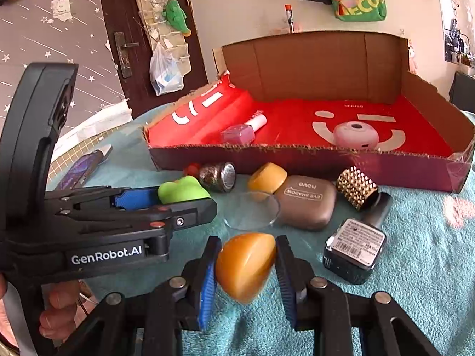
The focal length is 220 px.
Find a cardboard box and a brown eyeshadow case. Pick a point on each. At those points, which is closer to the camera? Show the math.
Cardboard box: pixel (356, 74), depth ≈ 31.8 cm
Brown eyeshadow case: pixel (305, 199), depth ≈ 15.7 cm
Depths: 15.7 < 31.8
Closer: brown eyeshadow case
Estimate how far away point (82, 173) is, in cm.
30.2
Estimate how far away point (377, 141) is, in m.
0.206
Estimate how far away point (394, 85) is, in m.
0.296
